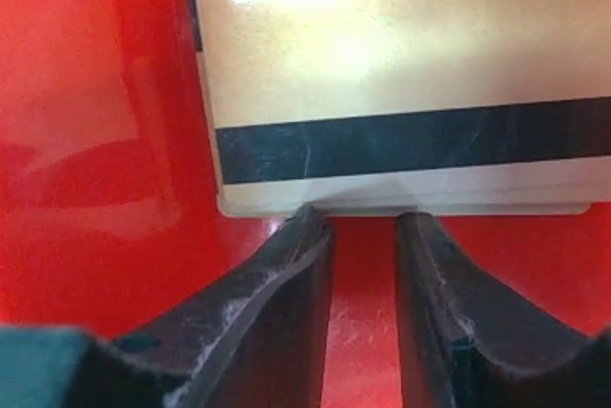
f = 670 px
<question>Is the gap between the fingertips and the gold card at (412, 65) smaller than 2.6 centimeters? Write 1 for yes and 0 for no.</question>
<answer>0</answer>
